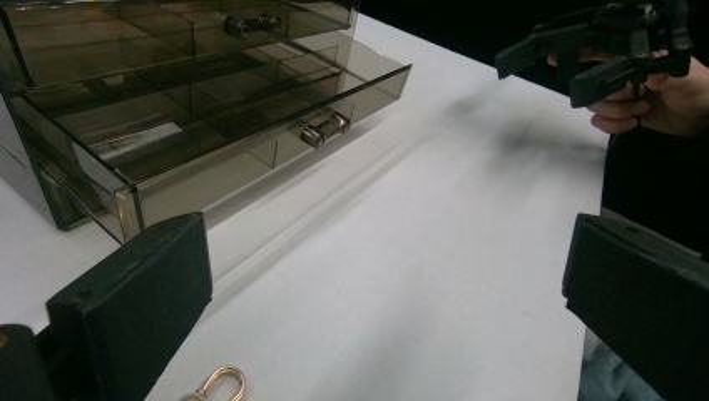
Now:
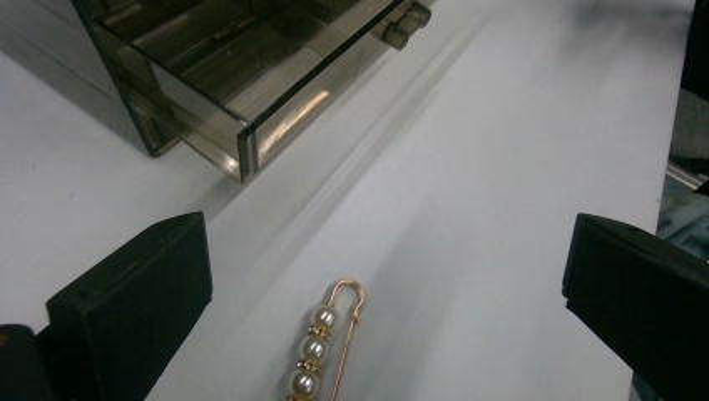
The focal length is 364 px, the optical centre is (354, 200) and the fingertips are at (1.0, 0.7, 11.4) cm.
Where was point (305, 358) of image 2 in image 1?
out of view
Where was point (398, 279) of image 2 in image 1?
[293, 372]
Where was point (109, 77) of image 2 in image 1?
[23, 144]
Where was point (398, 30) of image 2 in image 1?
[315, 132]
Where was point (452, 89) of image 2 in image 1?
[381, 193]
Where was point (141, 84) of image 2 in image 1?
[58, 156]
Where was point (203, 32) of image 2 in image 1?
[134, 118]
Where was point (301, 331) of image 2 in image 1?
out of view
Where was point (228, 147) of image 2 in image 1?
[115, 210]
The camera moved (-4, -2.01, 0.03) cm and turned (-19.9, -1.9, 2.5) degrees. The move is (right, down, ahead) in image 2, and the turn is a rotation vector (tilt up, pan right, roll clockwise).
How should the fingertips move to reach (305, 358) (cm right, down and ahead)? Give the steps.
In image 1: out of view, so can't triangulate
Estimated depth ≈ 14.3 cm
Right of the camera = (x − centre x) × depth / focal length = (305 − 354) × 14.3 / 364 = -1.9 cm
Down from the camera = (y − centre y) × depth / focal length = (358 − 200) × 14.3 / 364 = 6.2 cm
Offset = (right, down, depth) − fingertips = (-1.9, 6.2, 14.3) − (1.0, 0.7, 11.4) = (-2.9, 5.5, 2.9) cm
Would closing now pinch that exact spot? no
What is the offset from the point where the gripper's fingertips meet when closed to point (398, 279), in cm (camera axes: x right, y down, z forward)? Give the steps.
In image 1: (293, 372)
Lens distortion: small
With the camera's turn undone = (293, 372) rotated by (19.9, 1.9, -2.5) degrees = (315, 236)
Disparity in x = 315 − 398 = -83 px
Pixels from centre = 315 − 354 = -39 px
Depth = (focal length × move right − pixels from centre × move ahead) / disparity = (364 × (-4) − (-39) × 0.03) / (-83) = (-1456 − (-1.17)) / (-83) = -1454.83 / (-83) = 17.5 cm
Right of the camera = (x − centre x) × depth / focal length = (398 − 354) × 17.5 / 364 = 2.1 cm
Down from the camera = (y − centre y) × depth / focal length = (279 − 200) × 17.5 / 364 = 3.8 cm
Offset = (right, down, depth) − fingertips = (2.1, 3.8, 17.5) − (1.0, 0.7, 11.4) = (1.1, 3.1, 6.1) cm
Would closing now pinch that exact spot? no
